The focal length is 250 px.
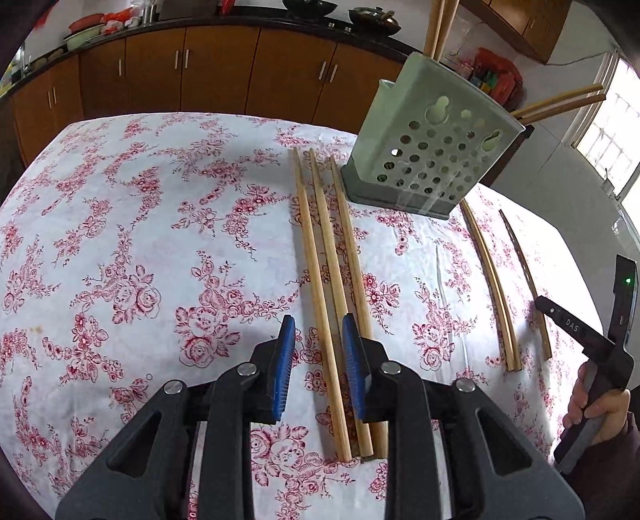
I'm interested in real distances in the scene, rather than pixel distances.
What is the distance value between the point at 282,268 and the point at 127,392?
123 millimetres

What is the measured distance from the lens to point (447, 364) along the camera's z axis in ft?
0.487

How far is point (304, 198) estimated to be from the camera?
19.6cm

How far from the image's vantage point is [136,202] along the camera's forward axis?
0.152m

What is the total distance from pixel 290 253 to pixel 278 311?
4.3 cm

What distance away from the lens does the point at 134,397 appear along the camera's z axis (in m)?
0.085

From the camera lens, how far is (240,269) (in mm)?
149

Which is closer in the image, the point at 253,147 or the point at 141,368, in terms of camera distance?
the point at 141,368

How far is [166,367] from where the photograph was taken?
10.2cm

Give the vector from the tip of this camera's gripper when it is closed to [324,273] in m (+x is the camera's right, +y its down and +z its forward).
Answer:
(0.003, -0.026, 0.035)

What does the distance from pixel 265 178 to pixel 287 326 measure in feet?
0.468

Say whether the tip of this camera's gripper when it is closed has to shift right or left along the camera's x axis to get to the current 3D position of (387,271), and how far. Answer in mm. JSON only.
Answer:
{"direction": "right", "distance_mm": 52}

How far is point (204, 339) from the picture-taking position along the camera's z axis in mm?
118

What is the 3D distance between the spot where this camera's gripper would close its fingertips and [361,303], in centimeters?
3.6

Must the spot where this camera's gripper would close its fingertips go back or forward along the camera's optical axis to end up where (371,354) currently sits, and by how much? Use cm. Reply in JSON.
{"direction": "back", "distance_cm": 4.2}

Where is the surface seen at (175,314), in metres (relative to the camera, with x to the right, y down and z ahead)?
(-0.081, 0.031, 0.120)

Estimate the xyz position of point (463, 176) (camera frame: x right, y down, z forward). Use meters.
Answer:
(0.140, -0.081, 0.201)

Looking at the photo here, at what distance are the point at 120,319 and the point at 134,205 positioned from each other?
3.67 inches

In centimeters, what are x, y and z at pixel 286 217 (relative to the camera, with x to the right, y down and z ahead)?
(-2.5, -3.2, 18.4)

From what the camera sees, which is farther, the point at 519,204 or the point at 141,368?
the point at 519,204

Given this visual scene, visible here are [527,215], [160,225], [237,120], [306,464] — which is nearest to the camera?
[306,464]

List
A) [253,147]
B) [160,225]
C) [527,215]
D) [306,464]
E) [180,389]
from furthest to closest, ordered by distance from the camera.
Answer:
1. [527,215]
2. [253,147]
3. [160,225]
4. [306,464]
5. [180,389]

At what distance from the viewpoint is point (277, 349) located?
9.2 cm

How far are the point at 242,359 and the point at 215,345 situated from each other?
0.66 inches

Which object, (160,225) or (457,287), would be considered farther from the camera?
(457,287)

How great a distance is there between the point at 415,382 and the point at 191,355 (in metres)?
0.108

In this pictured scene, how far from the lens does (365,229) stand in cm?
20.2
